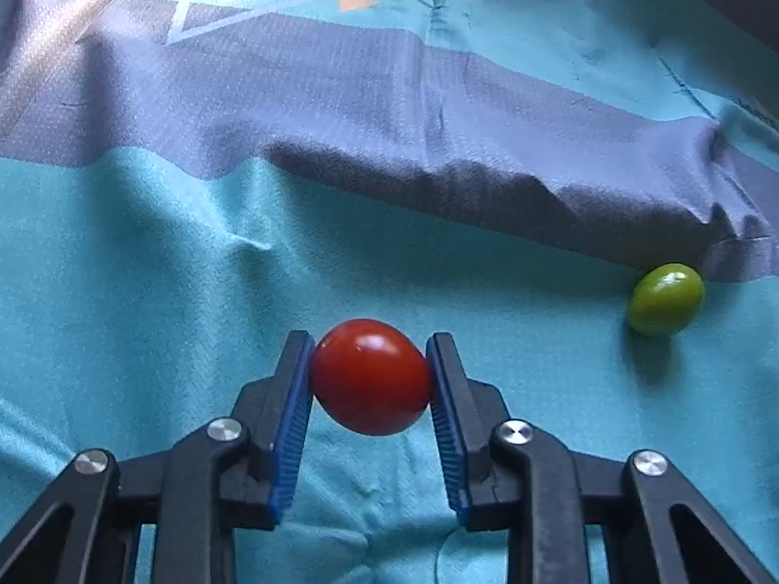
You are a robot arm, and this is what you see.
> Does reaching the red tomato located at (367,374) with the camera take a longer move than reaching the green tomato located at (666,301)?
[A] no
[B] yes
A
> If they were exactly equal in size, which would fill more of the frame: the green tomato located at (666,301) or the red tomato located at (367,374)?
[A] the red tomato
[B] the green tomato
A
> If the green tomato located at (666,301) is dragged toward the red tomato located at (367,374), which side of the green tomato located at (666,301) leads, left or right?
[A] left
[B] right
A
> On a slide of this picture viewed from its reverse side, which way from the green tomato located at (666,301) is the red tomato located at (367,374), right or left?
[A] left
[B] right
B
